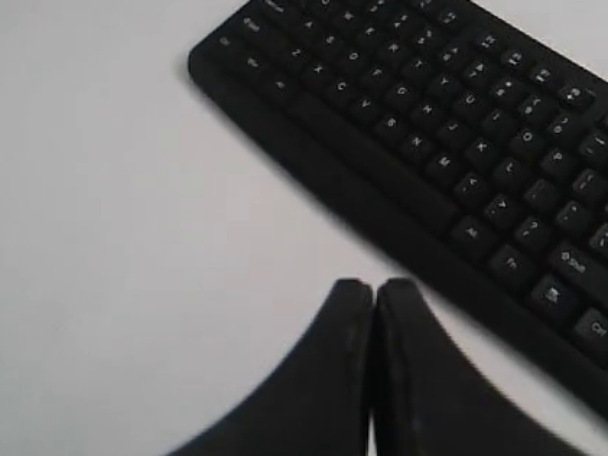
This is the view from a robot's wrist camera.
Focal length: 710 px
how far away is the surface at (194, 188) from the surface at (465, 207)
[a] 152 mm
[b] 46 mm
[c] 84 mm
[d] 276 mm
[a] 152 mm
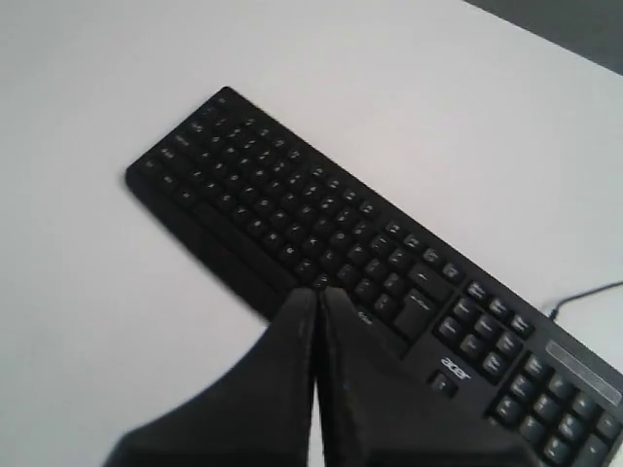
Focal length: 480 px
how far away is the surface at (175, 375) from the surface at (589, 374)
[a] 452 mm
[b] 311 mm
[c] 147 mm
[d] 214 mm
[b] 311 mm
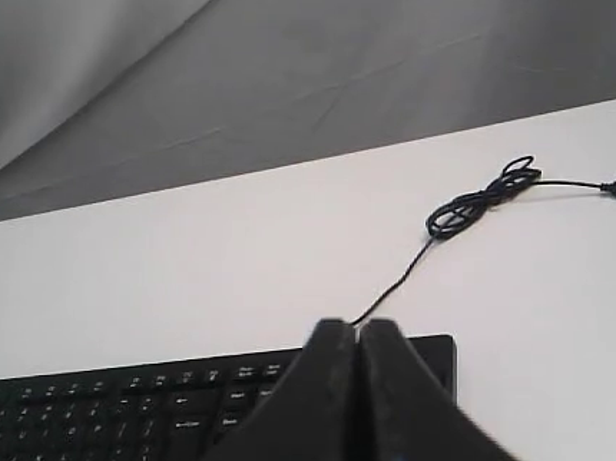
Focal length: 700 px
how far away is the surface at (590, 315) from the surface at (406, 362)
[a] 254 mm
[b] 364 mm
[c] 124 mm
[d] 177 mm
[b] 364 mm
